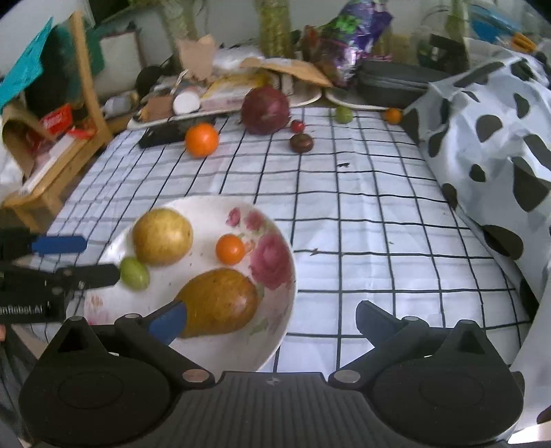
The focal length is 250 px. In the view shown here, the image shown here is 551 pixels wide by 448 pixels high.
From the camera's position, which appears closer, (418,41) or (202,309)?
(202,309)

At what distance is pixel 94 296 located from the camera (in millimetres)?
203

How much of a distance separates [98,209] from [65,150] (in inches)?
21.52

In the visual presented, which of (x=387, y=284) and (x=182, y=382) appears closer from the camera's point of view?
(x=182, y=382)

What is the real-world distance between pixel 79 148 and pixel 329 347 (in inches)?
35.60

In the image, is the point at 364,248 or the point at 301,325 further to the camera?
the point at 364,248

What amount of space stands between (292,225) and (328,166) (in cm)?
10.5

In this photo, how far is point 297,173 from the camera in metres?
0.307

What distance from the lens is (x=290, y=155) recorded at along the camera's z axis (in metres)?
0.333

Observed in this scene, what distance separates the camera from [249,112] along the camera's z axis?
339 millimetres

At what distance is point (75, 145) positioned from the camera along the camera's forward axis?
628 millimetres

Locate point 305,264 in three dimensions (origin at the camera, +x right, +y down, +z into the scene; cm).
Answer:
(3.0, 2.1, 22.9)

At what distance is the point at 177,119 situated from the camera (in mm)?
436

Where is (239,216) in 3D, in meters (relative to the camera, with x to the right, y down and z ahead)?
(-0.031, -0.023, 0.248)

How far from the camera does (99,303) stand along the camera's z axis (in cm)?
20.4

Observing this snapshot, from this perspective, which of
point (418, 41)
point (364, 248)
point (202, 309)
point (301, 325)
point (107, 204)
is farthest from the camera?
point (418, 41)

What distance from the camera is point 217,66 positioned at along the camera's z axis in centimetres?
46.5

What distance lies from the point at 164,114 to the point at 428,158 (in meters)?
0.474

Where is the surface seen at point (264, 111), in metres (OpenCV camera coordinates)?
(-0.010, -0.180, 0.329)

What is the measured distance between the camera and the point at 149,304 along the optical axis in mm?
217

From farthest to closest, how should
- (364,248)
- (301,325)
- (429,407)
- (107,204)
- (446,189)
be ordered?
(107,204) > (446,189) > (364,248) > (301,325) > (429,407)

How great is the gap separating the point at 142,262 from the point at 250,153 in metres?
0.210

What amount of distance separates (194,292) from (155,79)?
2.990 ft
